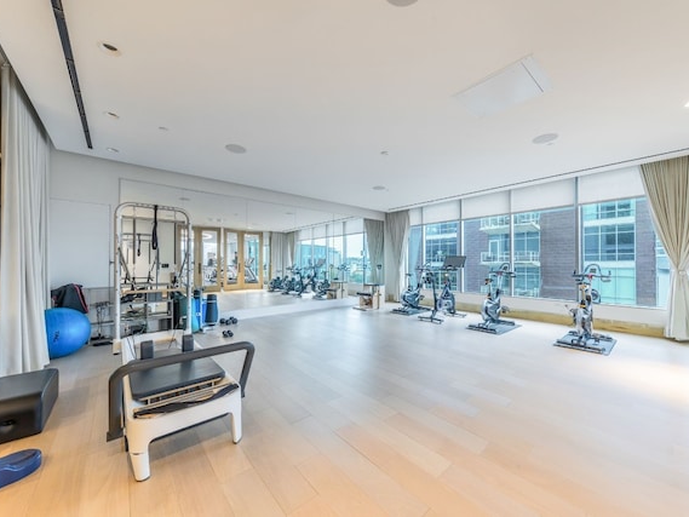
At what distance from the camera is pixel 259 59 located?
7.69 ft

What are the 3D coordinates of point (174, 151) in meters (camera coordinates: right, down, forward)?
(-2.55, -1.60, 4.38)

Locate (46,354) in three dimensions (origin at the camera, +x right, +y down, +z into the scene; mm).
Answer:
(-3414, 1101, 3368)

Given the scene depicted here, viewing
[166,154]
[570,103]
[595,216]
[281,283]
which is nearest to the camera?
[570,103]

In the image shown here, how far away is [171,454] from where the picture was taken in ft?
6.40

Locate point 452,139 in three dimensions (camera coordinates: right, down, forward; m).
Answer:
(1.43, -1.57, 3.79)

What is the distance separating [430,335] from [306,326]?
2.35 m

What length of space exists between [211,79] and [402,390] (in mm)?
3441

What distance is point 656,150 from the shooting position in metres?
4.11

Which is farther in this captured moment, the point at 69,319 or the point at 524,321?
the point at 524,321

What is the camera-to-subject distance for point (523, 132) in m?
3.56

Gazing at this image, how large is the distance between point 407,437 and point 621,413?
193 cm

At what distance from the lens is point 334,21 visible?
6.39 feet

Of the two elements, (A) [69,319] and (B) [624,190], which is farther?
(B) [624,190]

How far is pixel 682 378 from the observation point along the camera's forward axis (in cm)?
311

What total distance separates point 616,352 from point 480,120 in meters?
3.77

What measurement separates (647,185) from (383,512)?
6.42m

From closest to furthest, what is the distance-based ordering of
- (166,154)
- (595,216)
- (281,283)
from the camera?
(166,154)
(595,216)
(281,283)

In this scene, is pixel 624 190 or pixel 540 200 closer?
pixel 624 190

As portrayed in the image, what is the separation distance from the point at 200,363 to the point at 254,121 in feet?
8.73

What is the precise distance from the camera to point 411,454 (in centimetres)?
192

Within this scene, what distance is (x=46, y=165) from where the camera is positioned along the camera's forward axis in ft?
13.5

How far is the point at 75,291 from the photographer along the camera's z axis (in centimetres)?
430
